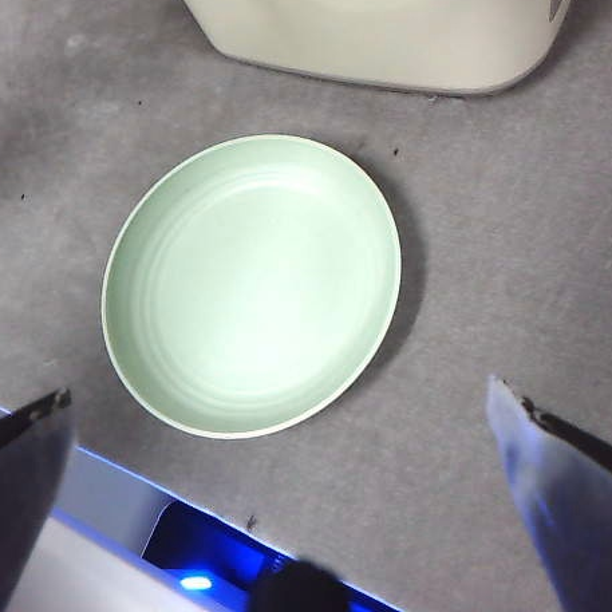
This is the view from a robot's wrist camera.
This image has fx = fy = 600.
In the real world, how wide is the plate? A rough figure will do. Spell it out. One hundred ninety-five millimetres
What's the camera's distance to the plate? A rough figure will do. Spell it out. Three hundred eighty-eight millimetres
